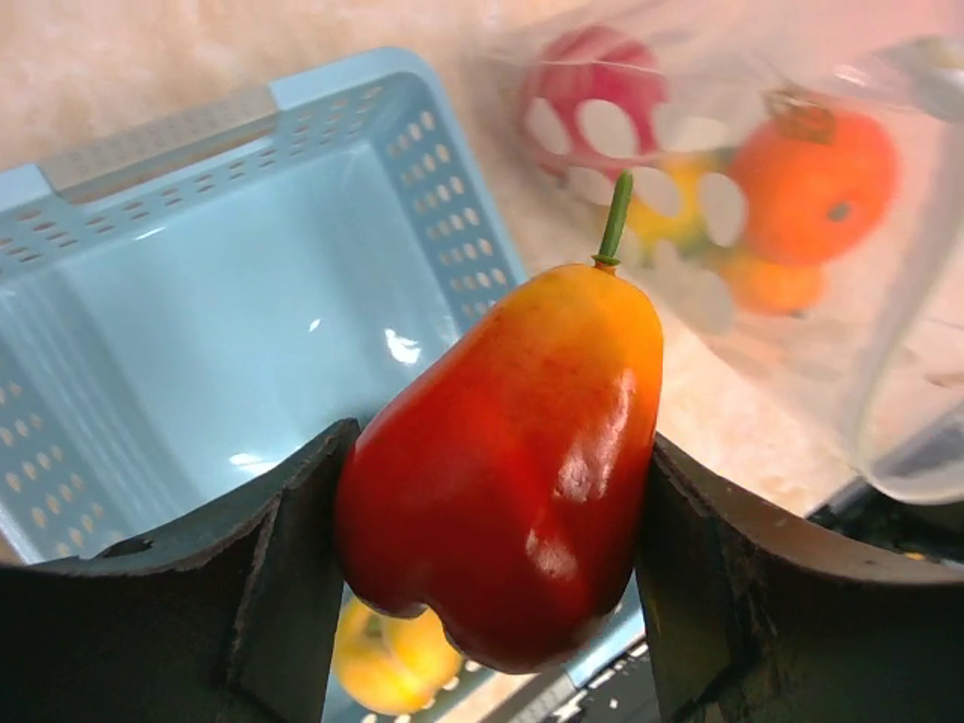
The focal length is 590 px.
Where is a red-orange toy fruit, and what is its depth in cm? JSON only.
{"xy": [505, 467], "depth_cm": 10.0}
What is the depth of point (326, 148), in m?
0.287
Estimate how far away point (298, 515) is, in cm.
9.9
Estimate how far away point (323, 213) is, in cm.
30.3
